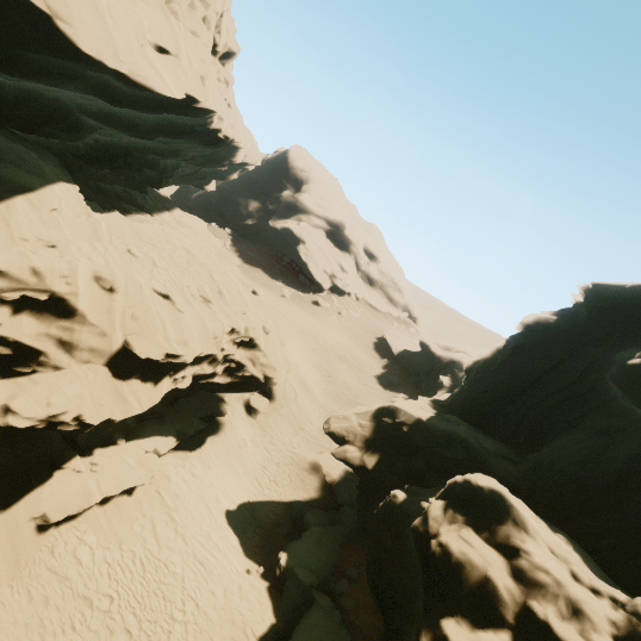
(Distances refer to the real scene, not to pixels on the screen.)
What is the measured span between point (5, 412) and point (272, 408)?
18.4 m

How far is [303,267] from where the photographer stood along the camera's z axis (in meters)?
59.9

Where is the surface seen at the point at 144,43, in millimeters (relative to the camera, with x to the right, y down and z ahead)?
(-5017, -7864, 10929)

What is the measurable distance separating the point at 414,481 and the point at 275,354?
31.1 ft

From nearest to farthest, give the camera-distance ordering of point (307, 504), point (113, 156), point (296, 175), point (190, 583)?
point (190, 583)
point (307, 504)
point (113, 156)
point (296, 175)

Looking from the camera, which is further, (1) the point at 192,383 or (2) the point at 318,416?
(2) the point at 318,416

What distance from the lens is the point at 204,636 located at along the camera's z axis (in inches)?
458

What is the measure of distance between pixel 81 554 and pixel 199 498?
17.1 ft

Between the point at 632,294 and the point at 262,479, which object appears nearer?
the point at 632,294

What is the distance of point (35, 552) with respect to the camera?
1099cm

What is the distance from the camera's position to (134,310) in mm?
13619

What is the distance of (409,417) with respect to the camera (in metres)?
19.2

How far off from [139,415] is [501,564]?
15.3 m

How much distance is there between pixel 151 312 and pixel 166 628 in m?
10.2

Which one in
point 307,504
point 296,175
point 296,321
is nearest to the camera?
point 307,504

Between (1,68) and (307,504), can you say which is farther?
(307,504)

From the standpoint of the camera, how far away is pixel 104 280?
489 inches

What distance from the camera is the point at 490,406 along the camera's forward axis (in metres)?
20.2

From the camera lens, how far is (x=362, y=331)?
56.4 metres

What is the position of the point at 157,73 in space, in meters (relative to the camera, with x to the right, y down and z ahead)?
(-4.35, -6.57, 10.22)

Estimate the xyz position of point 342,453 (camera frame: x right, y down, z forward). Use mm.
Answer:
(1026, 6376, 18116)

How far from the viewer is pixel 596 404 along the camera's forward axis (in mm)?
16477

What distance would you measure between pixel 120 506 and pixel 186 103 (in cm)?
1434
